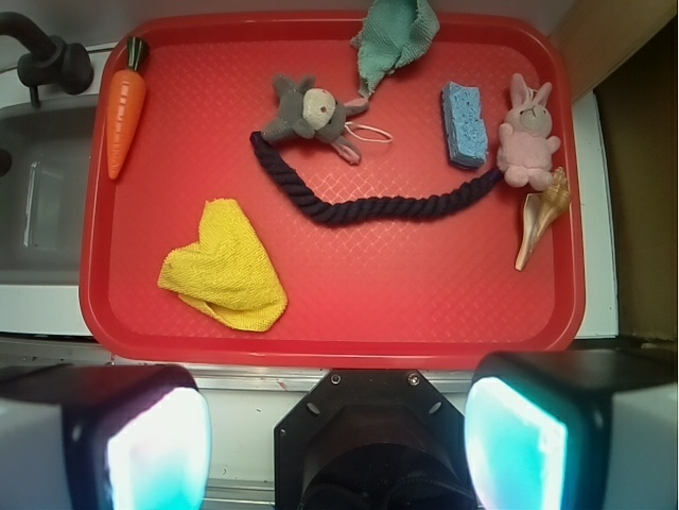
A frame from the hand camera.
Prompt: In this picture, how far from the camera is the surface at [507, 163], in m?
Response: Looks like 0.281 metres.

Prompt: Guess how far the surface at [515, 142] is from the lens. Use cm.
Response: The depth is 28.0 centimetres.

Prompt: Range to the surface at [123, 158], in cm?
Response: Maybe 30.0 centimetres.

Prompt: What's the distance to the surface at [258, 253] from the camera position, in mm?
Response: Approximately 284 millimetres.

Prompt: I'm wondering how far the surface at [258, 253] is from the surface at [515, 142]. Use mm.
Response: About 229 millimetres.

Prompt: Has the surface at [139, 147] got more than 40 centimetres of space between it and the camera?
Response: No

